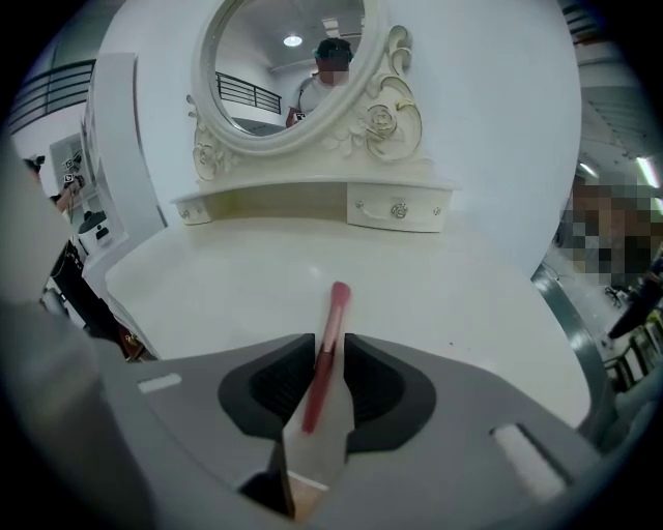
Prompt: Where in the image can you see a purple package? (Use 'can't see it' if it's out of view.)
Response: can't see it

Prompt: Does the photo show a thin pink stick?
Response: yes

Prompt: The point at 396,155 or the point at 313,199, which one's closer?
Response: point at 396,155

